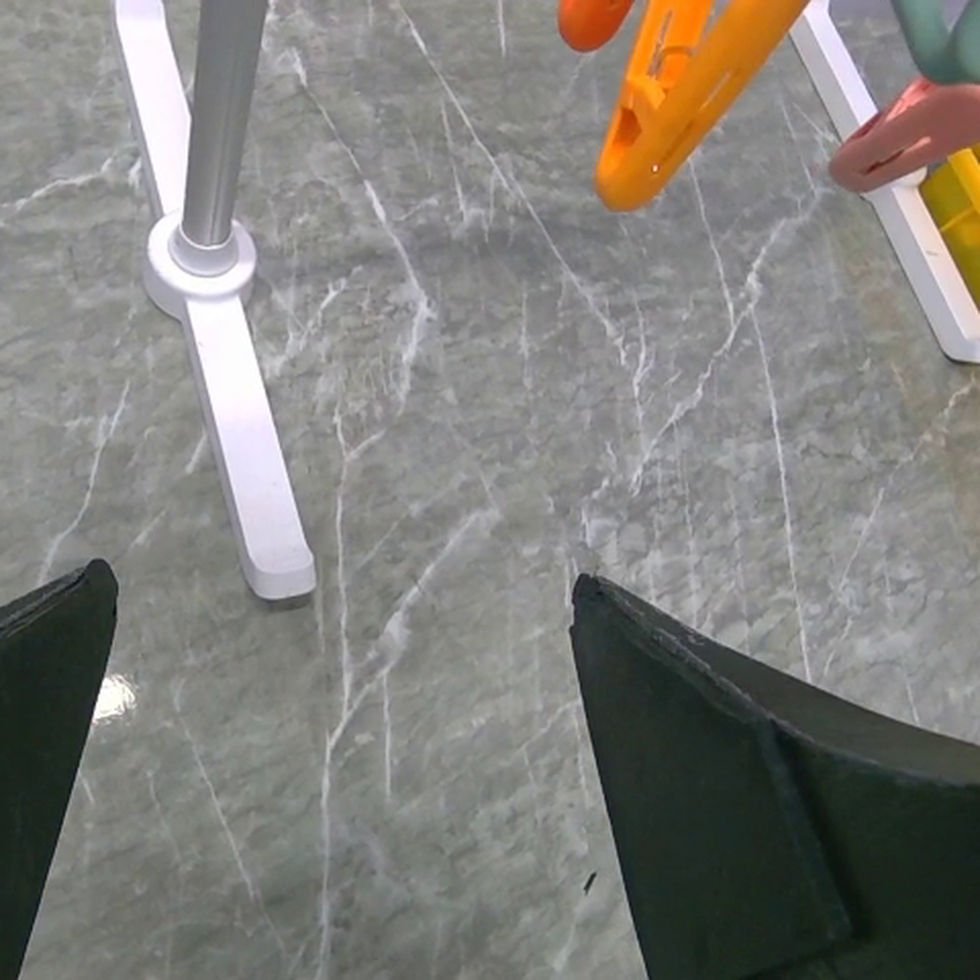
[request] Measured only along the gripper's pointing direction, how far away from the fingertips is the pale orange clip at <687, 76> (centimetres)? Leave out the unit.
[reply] 9.0
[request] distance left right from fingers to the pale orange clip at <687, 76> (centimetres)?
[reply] 6.9 right
